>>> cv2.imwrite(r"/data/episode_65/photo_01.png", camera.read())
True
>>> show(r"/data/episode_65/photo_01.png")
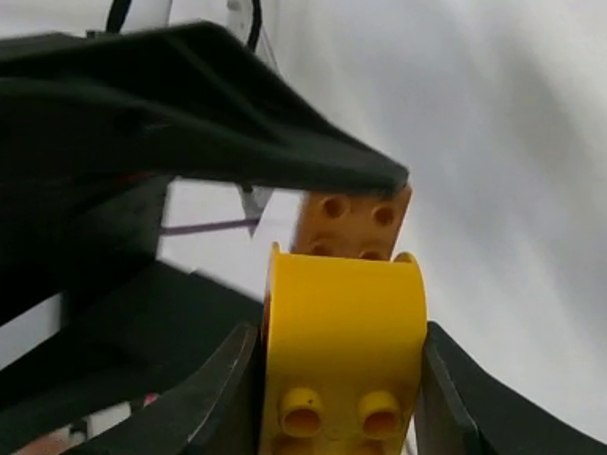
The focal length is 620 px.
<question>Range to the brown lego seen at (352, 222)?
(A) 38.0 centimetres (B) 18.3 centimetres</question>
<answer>B</answer>
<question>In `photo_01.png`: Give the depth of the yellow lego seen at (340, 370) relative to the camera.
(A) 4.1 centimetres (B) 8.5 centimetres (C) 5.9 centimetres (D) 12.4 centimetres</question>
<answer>D</answer>
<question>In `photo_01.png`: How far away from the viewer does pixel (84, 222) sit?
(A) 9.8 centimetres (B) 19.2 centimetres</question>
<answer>B</answer>
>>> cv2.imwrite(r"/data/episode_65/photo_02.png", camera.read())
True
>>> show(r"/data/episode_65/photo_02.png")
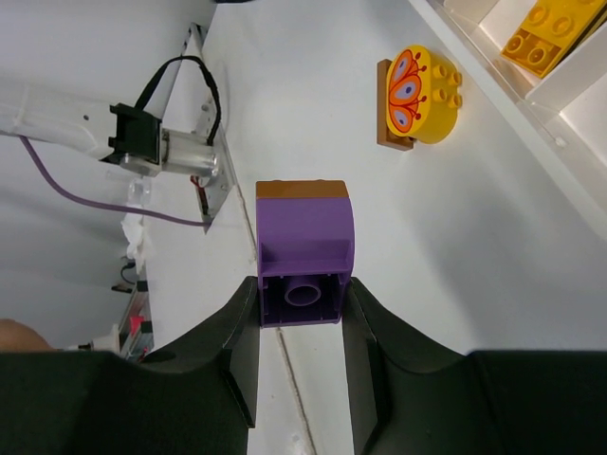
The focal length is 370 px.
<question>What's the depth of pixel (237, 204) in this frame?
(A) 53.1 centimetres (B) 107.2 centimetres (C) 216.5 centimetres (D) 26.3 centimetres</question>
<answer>A</answer>
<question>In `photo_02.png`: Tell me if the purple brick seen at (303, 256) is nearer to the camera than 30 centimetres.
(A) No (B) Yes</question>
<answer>B</answer>
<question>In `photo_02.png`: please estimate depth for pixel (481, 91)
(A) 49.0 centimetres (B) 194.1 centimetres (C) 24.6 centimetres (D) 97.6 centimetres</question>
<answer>C</answer>
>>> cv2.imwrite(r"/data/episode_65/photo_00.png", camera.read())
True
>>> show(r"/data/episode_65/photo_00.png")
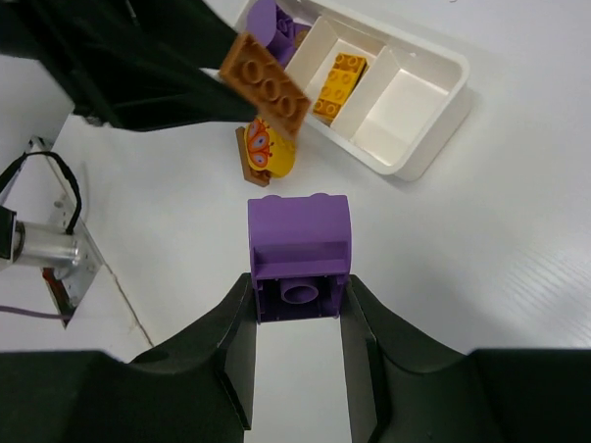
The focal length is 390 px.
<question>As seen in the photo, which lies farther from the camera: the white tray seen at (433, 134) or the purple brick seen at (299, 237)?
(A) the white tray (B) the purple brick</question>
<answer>A</answer>
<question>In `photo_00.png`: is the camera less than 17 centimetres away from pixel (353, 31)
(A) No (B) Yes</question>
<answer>A</answer>
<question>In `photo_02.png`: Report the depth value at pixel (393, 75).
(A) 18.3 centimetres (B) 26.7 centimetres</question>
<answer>B</answer>
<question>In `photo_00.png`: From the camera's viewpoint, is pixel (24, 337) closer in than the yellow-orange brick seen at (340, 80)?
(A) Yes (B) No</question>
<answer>B</answer>
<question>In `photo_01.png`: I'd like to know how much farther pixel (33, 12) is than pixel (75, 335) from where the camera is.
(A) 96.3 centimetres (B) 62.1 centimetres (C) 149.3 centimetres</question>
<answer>B</answer>
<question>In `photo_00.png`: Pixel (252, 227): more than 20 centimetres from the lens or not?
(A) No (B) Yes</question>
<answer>A</answer>
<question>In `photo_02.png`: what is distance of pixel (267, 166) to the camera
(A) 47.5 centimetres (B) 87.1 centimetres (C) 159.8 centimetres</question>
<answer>A</answer>
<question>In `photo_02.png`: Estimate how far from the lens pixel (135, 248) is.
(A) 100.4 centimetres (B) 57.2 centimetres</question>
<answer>A</answer>
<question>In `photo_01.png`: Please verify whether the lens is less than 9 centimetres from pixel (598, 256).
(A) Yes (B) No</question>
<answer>B</answer>
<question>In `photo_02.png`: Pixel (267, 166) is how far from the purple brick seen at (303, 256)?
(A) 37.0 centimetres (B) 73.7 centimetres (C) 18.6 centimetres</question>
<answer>A</answer>
